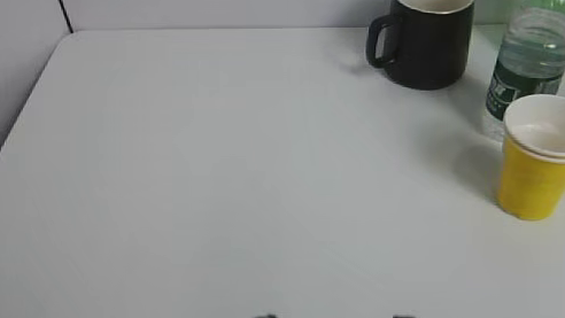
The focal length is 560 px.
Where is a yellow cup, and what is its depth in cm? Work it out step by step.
Location: (552, 133)
Endpoints: (546, 217), (557, 97)
Apparent size = sqrt((557 - 546)**2 + (217 - 97)**2) = 121 px
Actual size ~ 9.7 cm
Depth = focal length * actual size / apparent size = 560 * 9.7 / 121 = 44.9 cm
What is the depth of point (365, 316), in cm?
40.0
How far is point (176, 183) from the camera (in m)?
0.496
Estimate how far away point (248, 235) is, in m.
0.453
